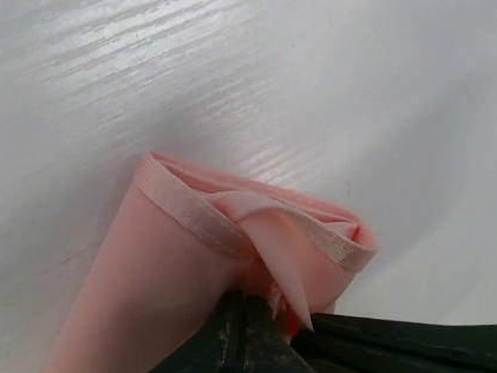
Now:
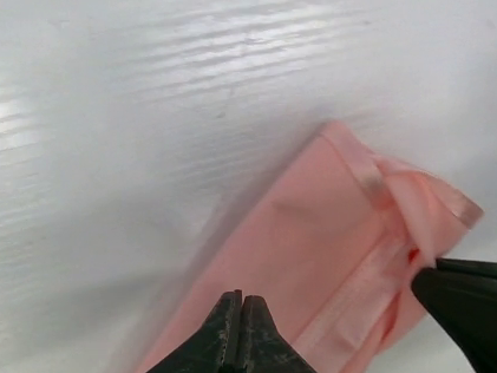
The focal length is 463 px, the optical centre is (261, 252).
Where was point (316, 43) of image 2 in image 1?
[91, 66]
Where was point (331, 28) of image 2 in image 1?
[107, 41]
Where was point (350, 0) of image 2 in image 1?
out of view
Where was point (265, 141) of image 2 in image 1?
[52, 221]
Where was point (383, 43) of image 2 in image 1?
[195, 43]
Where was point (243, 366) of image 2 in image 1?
on the gripper
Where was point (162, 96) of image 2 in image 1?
out of view
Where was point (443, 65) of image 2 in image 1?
[292, 54]
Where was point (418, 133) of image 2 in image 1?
[280, 151]
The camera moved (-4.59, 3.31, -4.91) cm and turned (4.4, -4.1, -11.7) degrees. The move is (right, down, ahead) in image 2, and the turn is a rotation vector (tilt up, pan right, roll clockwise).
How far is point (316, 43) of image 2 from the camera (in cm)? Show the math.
In image 1: (91, 66)
Lens distortion: small
Corrected for the turn = (91, 66) rotated by (-4.4, 4.1, 11.7) degrees = (167, 84)
Disparity in x = 167 − 316 = -149 px
Pixels from centre = 167 − 261 = -94 px
Depth = (focal length × move right − pixels from centre × move ahead) / disparity = (463 × (-4.59) − (-94) × (-4.91)) / (-149) = (-2125.17 − 461.54) / (-149) = -2586.71 / (-149) = 17.4 cm
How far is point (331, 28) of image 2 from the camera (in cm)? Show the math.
In image 1: (107, 41)
Lens distortion: small
Corrected for the turn = (107, 41) rotated by (-4.4, 4.1, 11.7) degrees = (187, 64)
Disparity in x = 187 − 331 = -144 px
Pixels from centre = 187 − 261 = -74 px
Depth = (focal length × move right − pixels from centre × move ahead) / disparity = (463 × (-4.59) − (-74) × (-4.91)) / (-144) = (-2125.17 − 363.34) / (-144) = -2488.51 / (-144) = 17.3 cm
